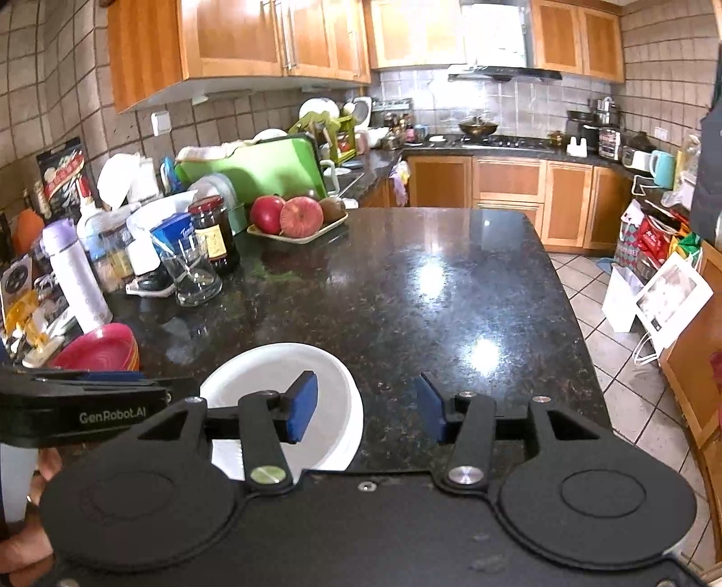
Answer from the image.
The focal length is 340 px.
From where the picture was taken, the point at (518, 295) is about 41.0 cm away.
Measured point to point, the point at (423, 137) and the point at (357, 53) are 98.9 cm apart.
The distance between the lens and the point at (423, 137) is 270.2 cm.
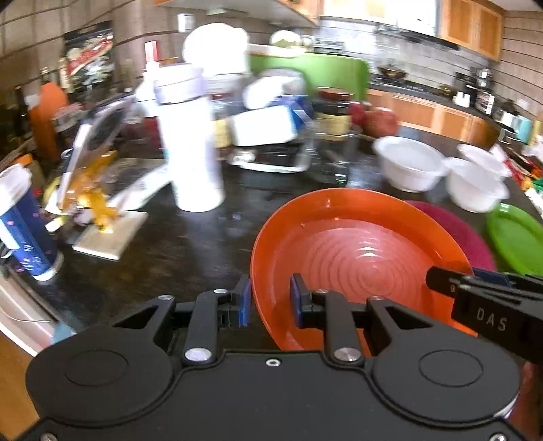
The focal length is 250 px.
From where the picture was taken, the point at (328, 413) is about 4.1 cm away.
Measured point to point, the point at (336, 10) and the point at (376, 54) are 75.3 cm apart.
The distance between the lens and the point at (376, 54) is 236.3 cm.
